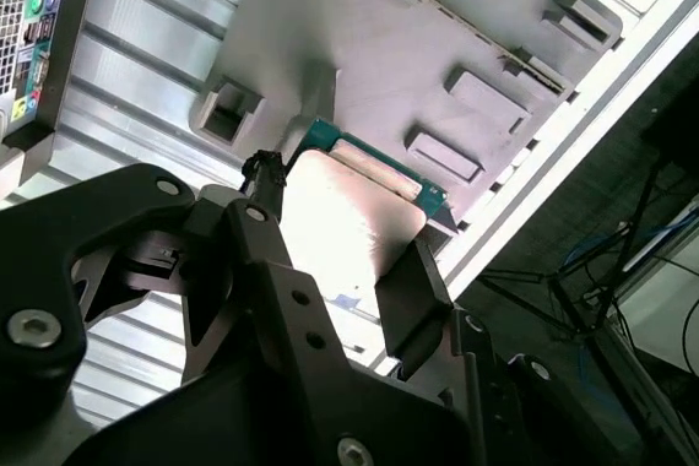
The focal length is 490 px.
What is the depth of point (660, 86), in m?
1.101
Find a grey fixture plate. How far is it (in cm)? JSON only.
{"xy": [321, 12], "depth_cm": 30.7}
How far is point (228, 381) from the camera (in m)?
0.076
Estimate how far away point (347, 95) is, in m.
0.334
